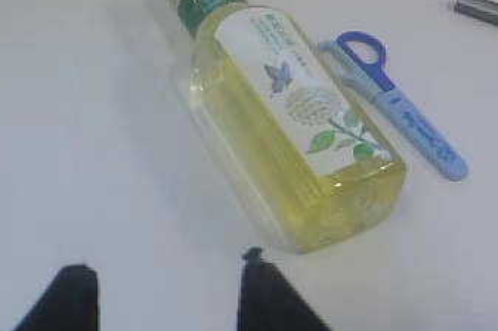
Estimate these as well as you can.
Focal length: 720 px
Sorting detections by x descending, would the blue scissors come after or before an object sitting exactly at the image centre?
before
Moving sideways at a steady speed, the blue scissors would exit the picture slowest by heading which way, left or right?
left
